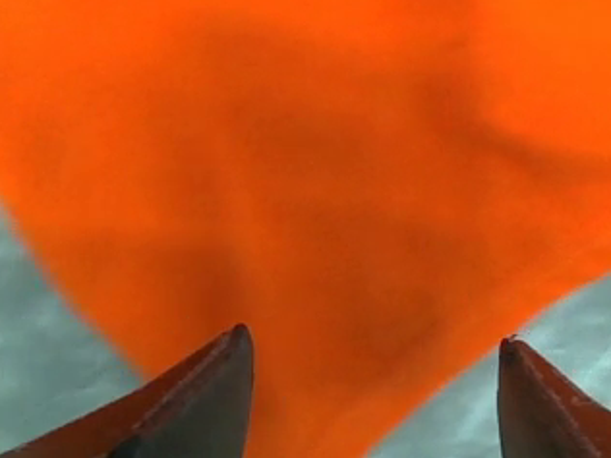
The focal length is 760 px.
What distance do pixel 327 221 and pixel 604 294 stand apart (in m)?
0.093

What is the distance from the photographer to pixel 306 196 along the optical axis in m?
0.174

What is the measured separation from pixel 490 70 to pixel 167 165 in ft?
0.246

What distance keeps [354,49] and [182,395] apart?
8.7cm

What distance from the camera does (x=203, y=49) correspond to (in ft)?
0.513

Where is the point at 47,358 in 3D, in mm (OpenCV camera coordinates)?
(-56, 28, 172)

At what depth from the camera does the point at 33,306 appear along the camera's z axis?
167 millimetres

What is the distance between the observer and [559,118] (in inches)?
7.10

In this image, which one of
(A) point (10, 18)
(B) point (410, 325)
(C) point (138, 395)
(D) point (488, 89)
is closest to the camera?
(C) point (138, 395)

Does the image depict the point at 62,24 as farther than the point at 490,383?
No

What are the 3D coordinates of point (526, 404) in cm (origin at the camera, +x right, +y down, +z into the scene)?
(3.4, 2.7, 11.3)

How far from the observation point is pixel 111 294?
170 mm

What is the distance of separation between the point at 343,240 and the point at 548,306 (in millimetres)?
62

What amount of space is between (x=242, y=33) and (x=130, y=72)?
0.92 inches

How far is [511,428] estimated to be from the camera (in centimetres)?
12.9

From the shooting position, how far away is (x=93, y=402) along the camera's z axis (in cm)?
17.8

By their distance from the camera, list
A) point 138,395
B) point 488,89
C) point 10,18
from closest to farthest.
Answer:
point 138,395, point 10,18, point 488,89

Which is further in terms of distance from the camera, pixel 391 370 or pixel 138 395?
pixel 391 370

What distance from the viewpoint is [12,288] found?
6.50 inches

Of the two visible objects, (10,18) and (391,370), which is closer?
(10,18)

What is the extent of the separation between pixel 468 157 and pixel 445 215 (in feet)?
0.051

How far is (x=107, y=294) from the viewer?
0.169m

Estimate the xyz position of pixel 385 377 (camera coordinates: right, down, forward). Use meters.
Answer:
(0.021, 0.039, 0.198)
